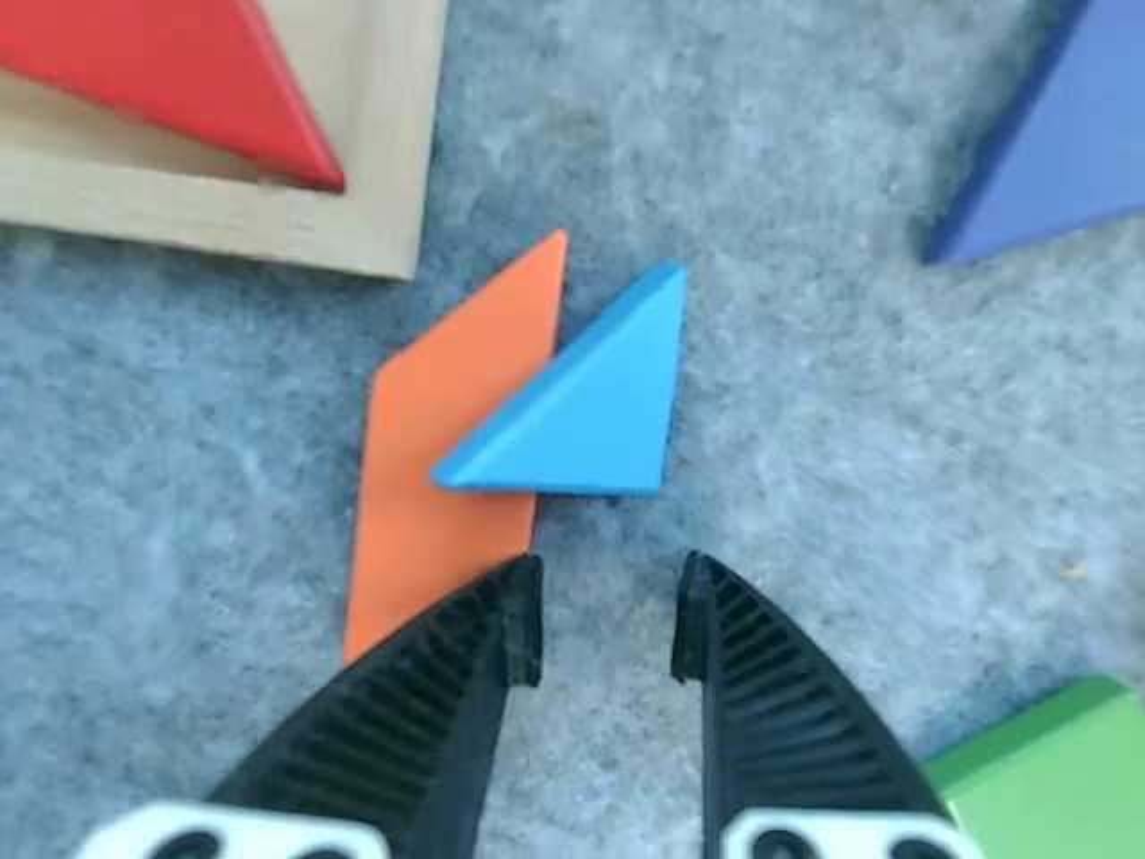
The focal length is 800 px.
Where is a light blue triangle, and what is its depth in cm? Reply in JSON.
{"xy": [582, 421], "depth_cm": 10.9}
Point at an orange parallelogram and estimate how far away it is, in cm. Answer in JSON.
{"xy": [457, 383], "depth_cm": 11.5}
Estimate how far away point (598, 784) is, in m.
0.131
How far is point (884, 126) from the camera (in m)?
0.122
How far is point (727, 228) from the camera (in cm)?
12.2
